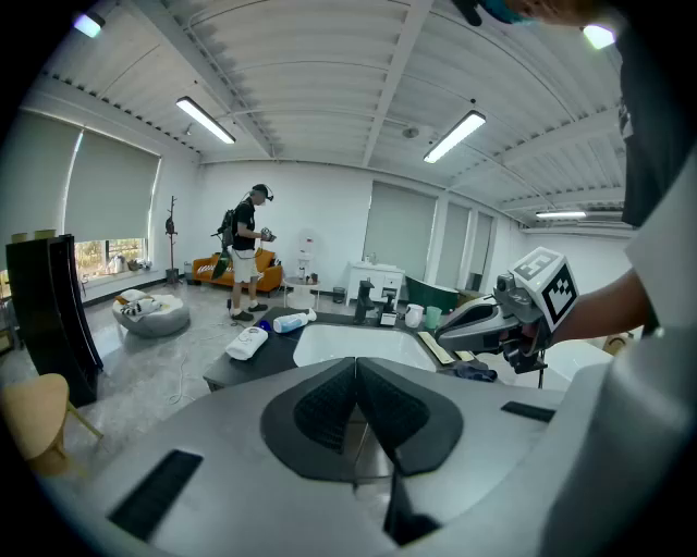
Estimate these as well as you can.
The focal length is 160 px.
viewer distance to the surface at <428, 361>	49 cm.
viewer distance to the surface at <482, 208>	343 cm.
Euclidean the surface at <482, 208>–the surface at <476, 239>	86 cm.
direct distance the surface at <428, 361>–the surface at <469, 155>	323 cm.
